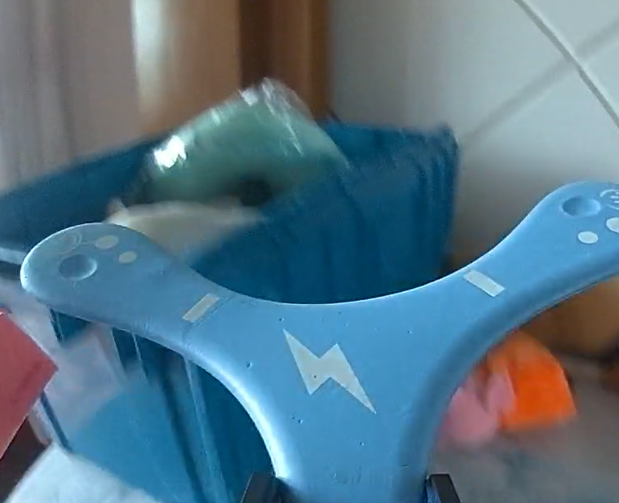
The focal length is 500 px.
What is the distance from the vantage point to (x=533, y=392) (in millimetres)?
509

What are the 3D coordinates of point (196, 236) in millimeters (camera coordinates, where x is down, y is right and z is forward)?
(-18, -113, 500)

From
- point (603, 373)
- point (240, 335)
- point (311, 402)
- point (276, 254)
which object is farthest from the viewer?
point (603, 373)

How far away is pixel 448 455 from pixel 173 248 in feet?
1.20

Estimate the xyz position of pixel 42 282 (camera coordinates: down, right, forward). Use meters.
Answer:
(0.007, -0.096, 0.163)

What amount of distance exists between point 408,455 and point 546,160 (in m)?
0.77

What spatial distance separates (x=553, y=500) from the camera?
43.4 centimetres

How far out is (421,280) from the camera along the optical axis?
62.2cm

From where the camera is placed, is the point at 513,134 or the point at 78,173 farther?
the point at 513,134

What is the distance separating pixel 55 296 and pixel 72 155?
5.021ft

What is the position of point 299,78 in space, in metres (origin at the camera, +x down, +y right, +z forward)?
(-0.309, -0.021, 0.857)

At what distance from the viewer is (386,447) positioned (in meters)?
0.12

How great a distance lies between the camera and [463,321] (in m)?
0.14

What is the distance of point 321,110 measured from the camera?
895 mm

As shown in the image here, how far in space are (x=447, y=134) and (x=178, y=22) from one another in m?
0.58

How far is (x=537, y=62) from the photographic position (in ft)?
2.34

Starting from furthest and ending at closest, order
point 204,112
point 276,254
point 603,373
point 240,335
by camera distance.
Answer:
1. point 204,112
2. point 603,373
3. point 276,254
4. point 240,335

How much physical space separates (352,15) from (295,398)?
34.84 inches

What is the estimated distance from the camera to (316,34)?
2.731 ft

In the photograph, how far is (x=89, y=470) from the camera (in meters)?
0.51

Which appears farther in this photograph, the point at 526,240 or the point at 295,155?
the point at 295,155

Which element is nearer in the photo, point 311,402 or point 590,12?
point 311,402

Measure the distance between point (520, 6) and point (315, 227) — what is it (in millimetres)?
607
